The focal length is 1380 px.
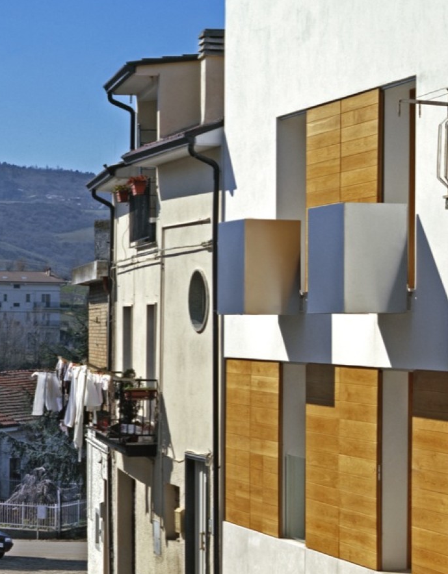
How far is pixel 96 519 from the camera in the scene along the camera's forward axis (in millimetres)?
30325

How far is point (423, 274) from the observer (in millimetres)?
14699

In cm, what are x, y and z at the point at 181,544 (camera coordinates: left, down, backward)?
(71, 427, -2284)

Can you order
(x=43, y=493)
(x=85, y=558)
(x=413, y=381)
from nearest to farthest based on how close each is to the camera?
(x=413, y=381)
(x=85, y=558)
(x=43, y=493)

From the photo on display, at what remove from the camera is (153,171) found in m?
24.5

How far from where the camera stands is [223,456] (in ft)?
68.5

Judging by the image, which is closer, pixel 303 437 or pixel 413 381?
pixel 413 381

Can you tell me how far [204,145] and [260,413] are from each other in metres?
4.31

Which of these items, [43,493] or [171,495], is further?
[43,493]

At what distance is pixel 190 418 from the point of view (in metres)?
22.2

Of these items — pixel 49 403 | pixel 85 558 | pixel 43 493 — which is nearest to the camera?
pixel 49 403

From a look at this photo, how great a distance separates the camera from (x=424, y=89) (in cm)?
1467

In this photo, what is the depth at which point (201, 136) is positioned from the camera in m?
20.8

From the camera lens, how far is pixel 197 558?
22.1m

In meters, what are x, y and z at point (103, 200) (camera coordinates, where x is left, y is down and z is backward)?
(2.49, -1.77, -28.23)

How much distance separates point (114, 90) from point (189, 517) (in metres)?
8.47

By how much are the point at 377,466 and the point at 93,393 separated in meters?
11.6

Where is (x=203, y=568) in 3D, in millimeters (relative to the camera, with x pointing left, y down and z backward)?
(316, 4403, -21556)

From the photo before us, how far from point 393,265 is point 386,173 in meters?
1.31

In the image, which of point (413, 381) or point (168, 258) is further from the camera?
point (168, 258)

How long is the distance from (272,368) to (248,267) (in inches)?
70.2

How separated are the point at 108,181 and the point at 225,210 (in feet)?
23.9

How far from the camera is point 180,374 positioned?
22807 millimetres
